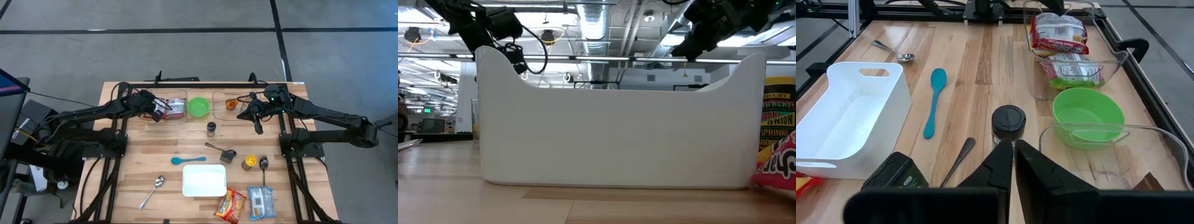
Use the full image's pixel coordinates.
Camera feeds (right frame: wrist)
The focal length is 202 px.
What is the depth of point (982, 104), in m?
0.418
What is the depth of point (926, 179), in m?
0.315
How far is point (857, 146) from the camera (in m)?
0.348
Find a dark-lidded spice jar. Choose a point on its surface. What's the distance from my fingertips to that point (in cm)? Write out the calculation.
Where the fingertips would meet: pixel (1014, 146), depth: about 10.9 cm
Dark-lidded spice jar: pixel (1008, 121), depth: about 25.5 cm
Forward = object depth - fingertip depth = 25.5 - 10.9 = 14.6 cm
Right of the fingertips: about 0.6 cm
Down from the fingertips: about -0.7 cm
Distance = sqrt(forward^2 + right^2 + down^2) = sqrt(14.6^2 + 0.6^2 + (-0.7)^2) = 14.6 cm
